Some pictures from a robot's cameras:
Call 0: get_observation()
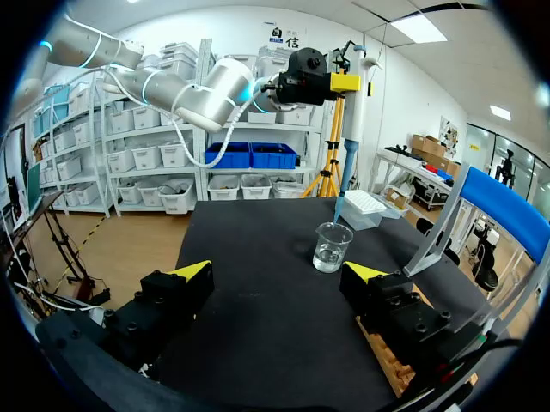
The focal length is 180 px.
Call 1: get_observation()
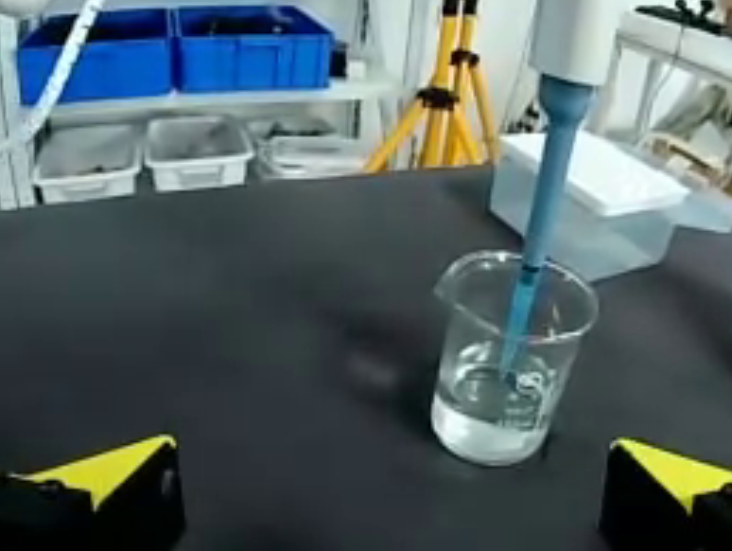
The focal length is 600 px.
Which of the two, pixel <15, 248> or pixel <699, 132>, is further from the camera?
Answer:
pixel <699, 132>
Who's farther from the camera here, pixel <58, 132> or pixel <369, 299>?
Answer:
pixel <58, 132>
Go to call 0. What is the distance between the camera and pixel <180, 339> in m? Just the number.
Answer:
0.17
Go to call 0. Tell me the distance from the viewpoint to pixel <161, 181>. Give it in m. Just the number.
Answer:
1.74
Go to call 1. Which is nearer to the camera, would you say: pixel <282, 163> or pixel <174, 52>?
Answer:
pixel <174, 52>
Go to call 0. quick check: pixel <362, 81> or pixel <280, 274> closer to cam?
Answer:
pixel <362, 81>
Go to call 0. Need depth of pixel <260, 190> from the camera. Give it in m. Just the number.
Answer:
1.77
